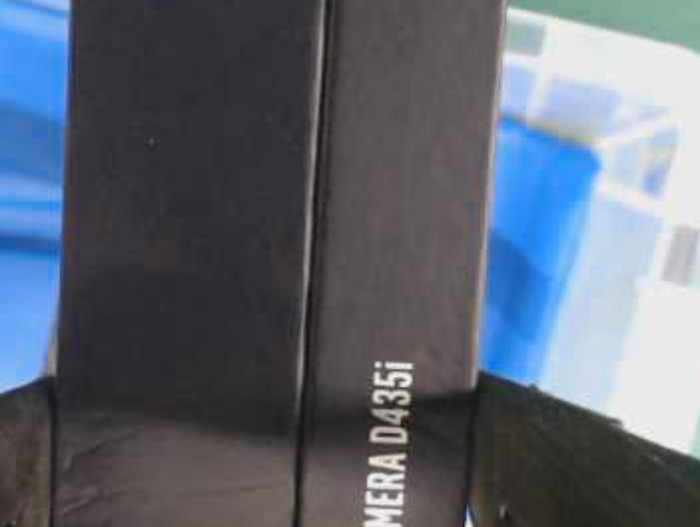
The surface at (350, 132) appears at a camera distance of 14.3 centimeters.
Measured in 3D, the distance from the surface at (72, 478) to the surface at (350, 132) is 5.0 centimeters.
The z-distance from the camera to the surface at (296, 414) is 14.6 centimeters.
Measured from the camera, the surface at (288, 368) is 14.5 centimeters away.
